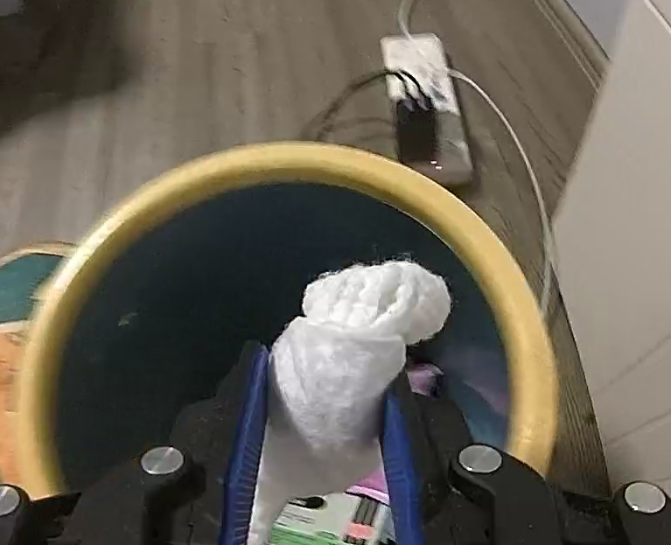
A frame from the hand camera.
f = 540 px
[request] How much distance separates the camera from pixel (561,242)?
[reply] 46.6 cm
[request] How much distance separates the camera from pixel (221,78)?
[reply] 70.0 cm
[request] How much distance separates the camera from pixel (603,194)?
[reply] 35.9 cm
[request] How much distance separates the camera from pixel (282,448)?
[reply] 12.0 cm
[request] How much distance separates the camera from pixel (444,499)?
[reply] 7.7 cm
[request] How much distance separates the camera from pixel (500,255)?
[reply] 23.9 cm
